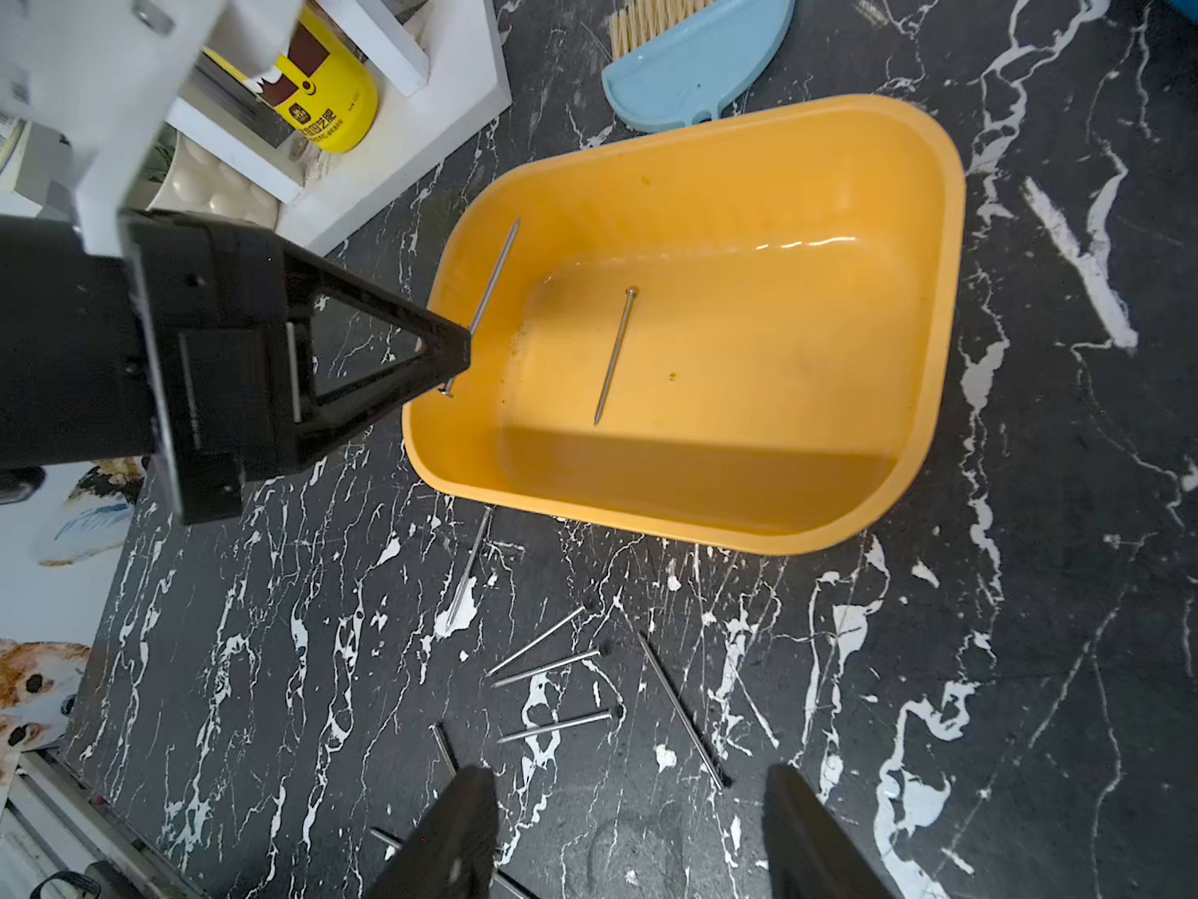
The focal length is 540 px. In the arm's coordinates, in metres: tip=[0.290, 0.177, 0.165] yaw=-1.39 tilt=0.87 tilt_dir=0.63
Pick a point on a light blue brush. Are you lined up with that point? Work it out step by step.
Light blue brush: pixel (689, 48)
Going straight down, the gripper lands at: (800, 717)
Error right in the picture ≈ -0.032 m
Error up in the picture ≈ 0.360 m
Picture right, in the arm's axes = (cos(yaw), sin(yaw)) = (cos(-1.39), sin(-1.39)) = (0.180, -0.984)
Picture up, in the arm's axes = (-sin(yaw), cos(yaw)) = (0.984, 0.180)
Move = error right × picture right + error up × picture up = -0.032 × (0.180, -0.984) + 0.360 × (0.984, 0.180) = (0.348, 0.096) m
Target = tip + move = (0.290, 0.177) + (0.348, 0.096) = (0.638, 0.273) m
Distance to move = √(0.348² + 0.096²) = 0.361 m
Lined up (within 0.02 m)? 0.361 ≥ 0.02, so no
